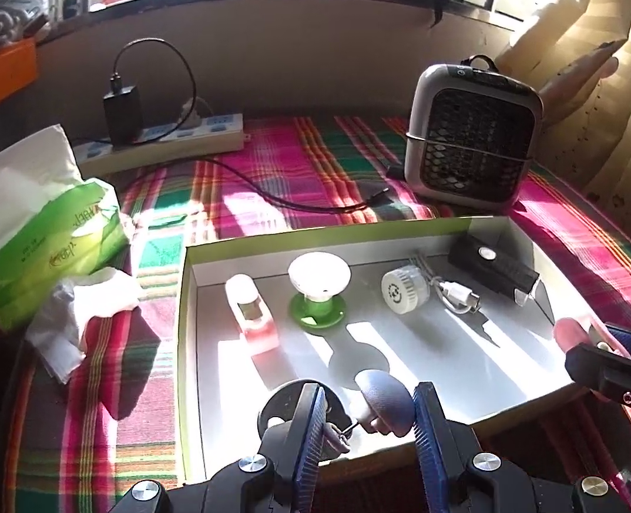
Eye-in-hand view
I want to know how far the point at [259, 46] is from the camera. Somewhere near 49.9 centimeters.
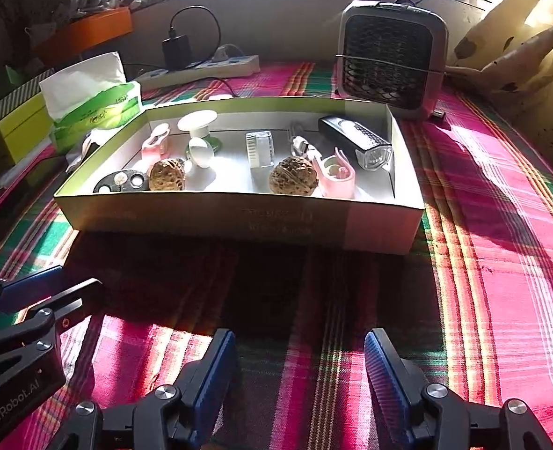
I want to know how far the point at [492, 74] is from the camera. Somewhere near 35.0 centimeters.
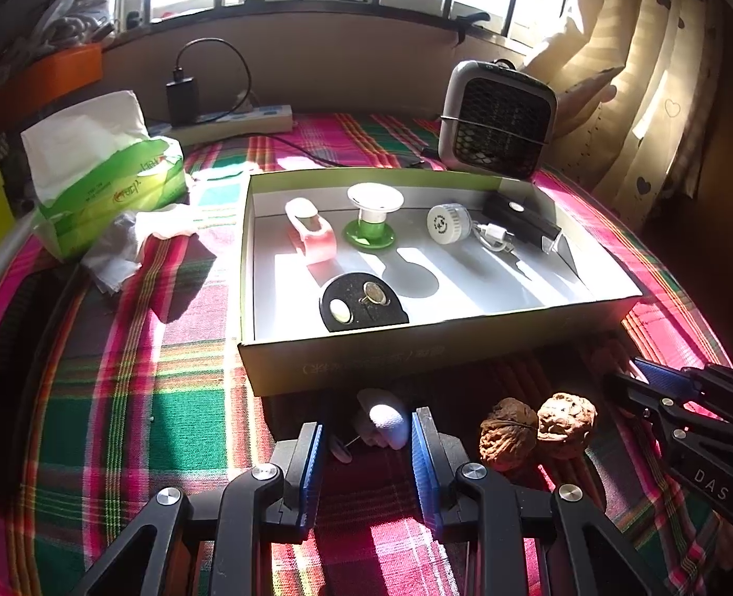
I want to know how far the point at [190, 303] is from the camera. Somewhere near 16.0 centimeters.
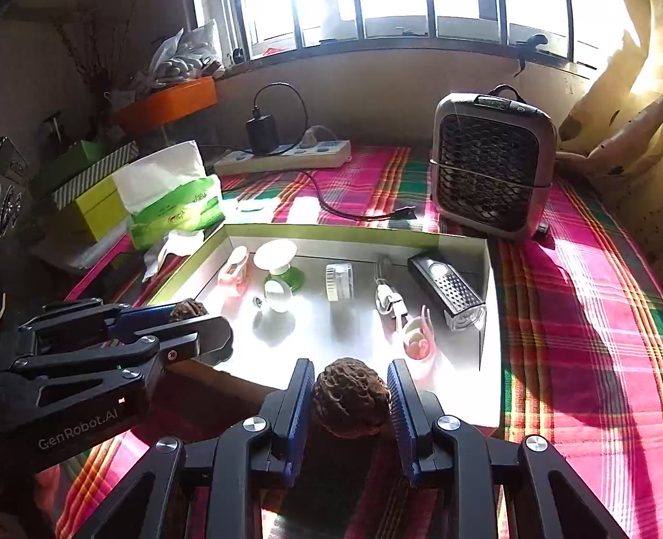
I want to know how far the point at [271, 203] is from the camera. Somewhere near 37.7 centimeters.
